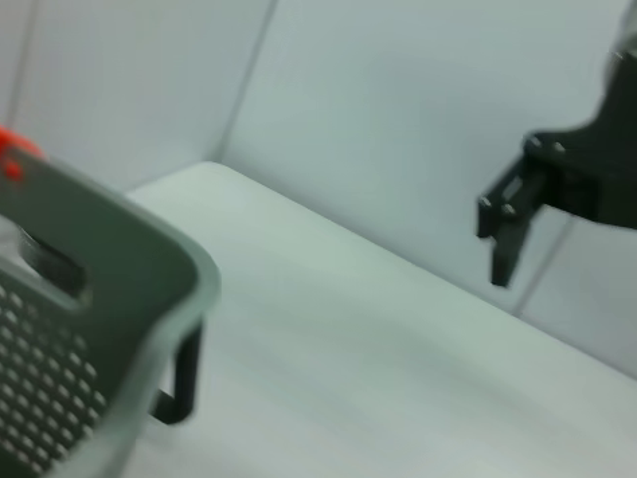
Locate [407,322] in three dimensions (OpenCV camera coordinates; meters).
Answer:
(0.086, 0.081, 0.785)

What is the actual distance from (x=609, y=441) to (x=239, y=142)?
1.684 ft

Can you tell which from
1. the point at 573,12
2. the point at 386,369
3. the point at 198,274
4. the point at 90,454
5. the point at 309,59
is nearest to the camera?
the point at 90,454

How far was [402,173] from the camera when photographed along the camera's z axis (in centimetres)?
90.3

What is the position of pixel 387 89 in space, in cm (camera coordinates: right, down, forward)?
(7.4, -16.1, 88.3)

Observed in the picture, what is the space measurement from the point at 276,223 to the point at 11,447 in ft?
1.58

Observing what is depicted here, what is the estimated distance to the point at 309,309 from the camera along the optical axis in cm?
73.7

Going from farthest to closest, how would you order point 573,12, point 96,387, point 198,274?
point 573,12
point 96,387
point 198,274

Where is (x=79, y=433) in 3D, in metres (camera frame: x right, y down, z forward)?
(-0.116, 0.095, 0.398)

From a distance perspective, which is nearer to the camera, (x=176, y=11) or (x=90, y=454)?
(x=90, y=454)

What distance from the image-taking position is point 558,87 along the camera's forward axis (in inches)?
32.24

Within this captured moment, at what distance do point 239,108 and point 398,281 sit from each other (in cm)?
28.2

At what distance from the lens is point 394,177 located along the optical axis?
2.978 feet

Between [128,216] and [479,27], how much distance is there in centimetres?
56.8

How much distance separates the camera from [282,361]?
64.9 cm

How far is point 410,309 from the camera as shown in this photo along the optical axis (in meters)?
0.81

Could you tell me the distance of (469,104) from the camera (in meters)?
0.85

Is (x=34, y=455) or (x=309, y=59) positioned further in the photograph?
(x=309, y=59)

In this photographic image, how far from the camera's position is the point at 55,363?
1.306ft

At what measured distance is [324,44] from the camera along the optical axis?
89.7 cm

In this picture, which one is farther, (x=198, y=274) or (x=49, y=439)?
(x=49, y=439)

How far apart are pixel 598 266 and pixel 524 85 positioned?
0.657 feet

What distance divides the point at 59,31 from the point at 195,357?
268 millimetres
